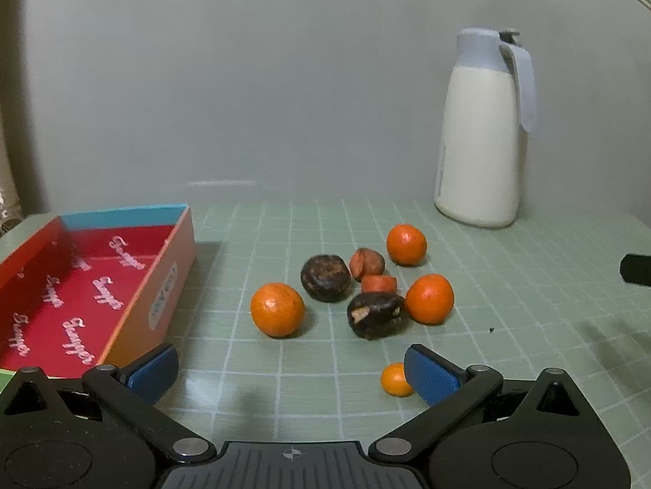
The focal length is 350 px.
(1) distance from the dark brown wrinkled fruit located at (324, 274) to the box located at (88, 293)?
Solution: around 22.3 centimetres
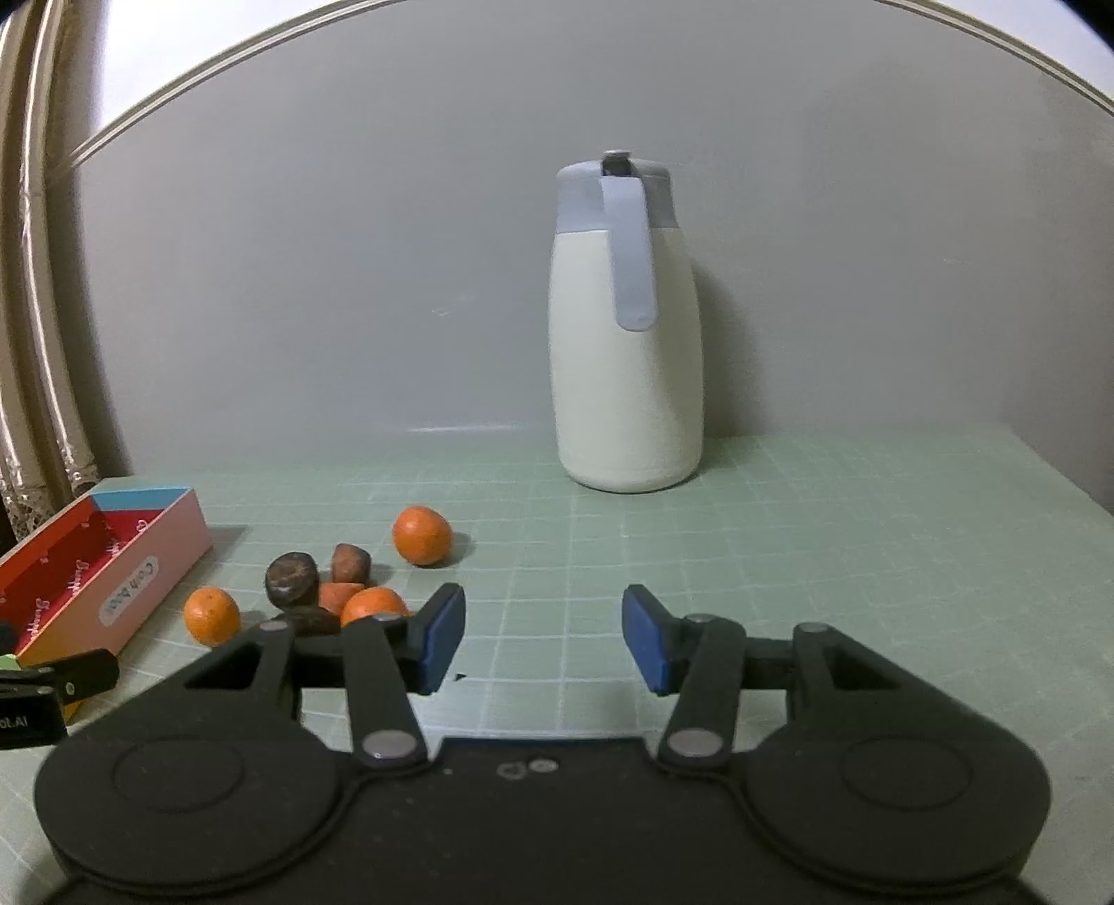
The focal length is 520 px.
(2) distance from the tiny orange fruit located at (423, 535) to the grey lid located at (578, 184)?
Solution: around 27.3 centimetres
